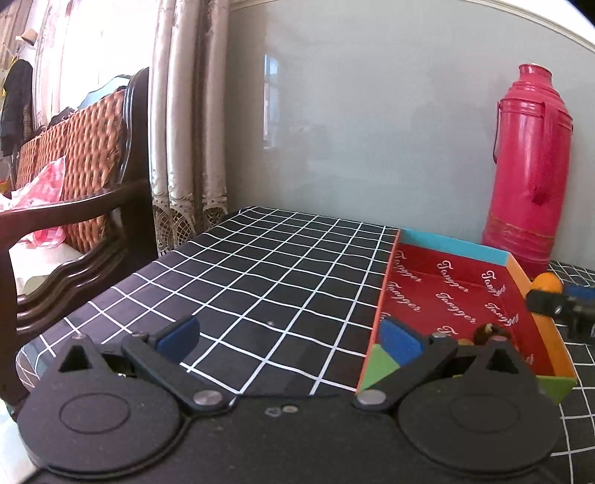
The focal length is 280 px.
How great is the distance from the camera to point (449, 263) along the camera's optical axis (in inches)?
12.79

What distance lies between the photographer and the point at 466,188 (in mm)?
459

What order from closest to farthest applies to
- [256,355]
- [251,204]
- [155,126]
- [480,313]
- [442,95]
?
1. [256,355]
2. [480,313]
3. [442,95]
4. [155,126]
5. [251,204]

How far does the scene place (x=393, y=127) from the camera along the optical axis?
0.482m

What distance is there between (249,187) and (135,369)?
615 millimetres

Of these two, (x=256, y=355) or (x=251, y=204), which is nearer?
(x=256, y=355)

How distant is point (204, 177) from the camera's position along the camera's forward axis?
1.888ft

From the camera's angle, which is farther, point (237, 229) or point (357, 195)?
point (357, 195)

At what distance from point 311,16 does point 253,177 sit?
415 millimetres

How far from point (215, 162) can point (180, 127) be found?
0.113 metres

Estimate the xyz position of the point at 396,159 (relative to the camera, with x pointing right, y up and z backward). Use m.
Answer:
(0.209, 0.184, -0.502)

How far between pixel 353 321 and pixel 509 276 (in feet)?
0.716

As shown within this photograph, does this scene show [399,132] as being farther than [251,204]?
No

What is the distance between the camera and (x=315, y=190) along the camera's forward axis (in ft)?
1.945

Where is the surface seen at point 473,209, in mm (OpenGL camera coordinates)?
(367, 85, -465)

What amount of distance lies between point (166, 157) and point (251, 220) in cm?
23.4

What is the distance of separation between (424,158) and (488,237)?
0.197 metres

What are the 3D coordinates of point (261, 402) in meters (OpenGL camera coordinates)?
(-0.007, -0.035, -0.058)

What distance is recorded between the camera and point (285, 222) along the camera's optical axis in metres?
0.519

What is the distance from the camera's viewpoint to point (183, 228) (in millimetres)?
567

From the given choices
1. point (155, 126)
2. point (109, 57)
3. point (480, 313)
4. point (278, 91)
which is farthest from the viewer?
point (109, 57)

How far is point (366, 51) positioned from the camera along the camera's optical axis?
1.447 ft

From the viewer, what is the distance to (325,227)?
1.663 feet
